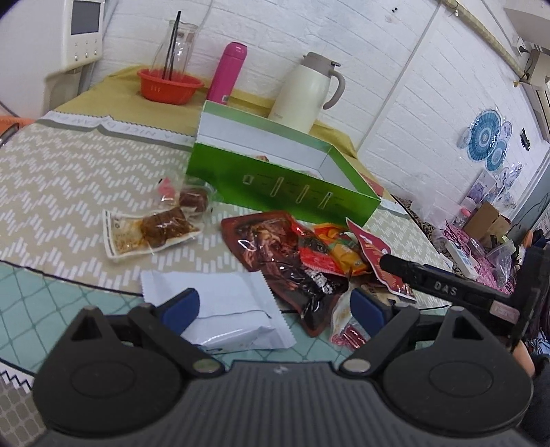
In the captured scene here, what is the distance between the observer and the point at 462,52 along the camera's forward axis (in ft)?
2.17

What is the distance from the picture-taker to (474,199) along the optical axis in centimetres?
125.5

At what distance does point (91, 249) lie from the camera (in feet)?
0.57

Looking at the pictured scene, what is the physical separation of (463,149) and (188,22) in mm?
1281

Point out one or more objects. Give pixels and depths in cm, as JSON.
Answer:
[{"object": "white packet", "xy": [223, 309], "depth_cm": 16.9}, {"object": "red basket", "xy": [170, 86], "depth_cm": 47.6}, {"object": "dark red shiny packet", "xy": [265, 241], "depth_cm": 26.9}]

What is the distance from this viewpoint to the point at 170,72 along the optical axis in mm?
502

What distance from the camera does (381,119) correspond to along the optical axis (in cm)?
83.2

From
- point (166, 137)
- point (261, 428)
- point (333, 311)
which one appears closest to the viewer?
point (261, 428)

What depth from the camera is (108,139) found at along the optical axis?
11.98 inches

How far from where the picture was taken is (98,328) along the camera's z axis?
2.57 inches

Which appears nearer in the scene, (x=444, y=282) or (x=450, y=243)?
(x=444, y=282)

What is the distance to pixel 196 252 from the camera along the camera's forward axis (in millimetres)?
232

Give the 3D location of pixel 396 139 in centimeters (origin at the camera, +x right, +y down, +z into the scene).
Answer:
(44.7, -35.4, 90.3)

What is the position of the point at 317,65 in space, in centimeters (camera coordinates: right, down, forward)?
(9.1, -44.2, 58.7)

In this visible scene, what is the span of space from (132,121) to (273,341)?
43.5 cm

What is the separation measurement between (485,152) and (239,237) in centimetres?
146.4

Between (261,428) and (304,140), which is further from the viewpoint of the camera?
(304,140)

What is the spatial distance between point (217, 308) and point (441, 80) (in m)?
1.10
